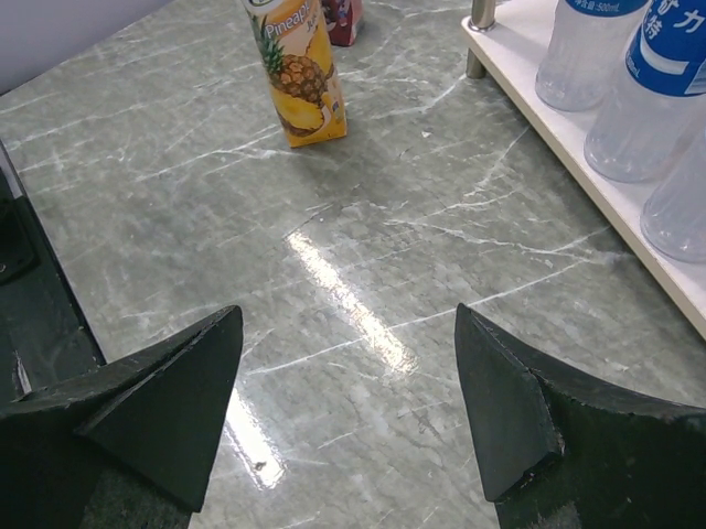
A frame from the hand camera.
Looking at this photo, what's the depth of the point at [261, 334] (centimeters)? 41.3 cm
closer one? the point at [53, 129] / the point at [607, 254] the point at [607, 254]
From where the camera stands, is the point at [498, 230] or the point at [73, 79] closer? the point at [498, 230]
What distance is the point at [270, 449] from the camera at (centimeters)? 36.4 cm
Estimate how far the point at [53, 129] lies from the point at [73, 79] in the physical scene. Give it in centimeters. 10.0 cm
